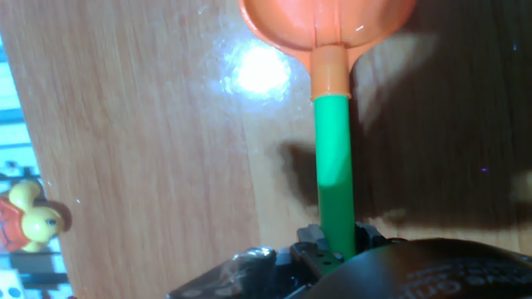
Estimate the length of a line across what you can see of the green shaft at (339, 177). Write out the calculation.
Actual size ≈ 1.6 cm
Edges: (318, 179), (352, 177)
Size in pixels = sqrt((352 - 318)^2 + (179 - 177)^2) = 34 px
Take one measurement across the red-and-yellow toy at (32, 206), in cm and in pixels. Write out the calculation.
Actual size ≈ 5.6 cm
Edges: (32, 181), (32, 252)
Size in pixels = 252 - 181 = 71 px
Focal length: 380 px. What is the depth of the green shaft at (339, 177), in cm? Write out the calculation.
Depth = focal length * actual size / size in pixels = 380 * 1.6 / 34 = 17.9 cm
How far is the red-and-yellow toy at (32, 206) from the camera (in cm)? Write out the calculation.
Depth = focal length * actual size / size in pixels = 380 * 5.6 / 71 = 30.0 cm
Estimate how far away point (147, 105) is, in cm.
26.8
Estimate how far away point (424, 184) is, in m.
0.259
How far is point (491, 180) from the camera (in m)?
0.253
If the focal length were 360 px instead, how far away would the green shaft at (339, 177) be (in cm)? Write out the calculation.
Depth = focal length * actual size / size in pixels = 360 * 1.6 / 34 = 16.9 cm
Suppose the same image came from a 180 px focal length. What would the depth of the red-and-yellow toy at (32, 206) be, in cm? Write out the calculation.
Depth = focal length * actual size / size in pixels = 180 * 5.6 / 71 = 14.2 cm
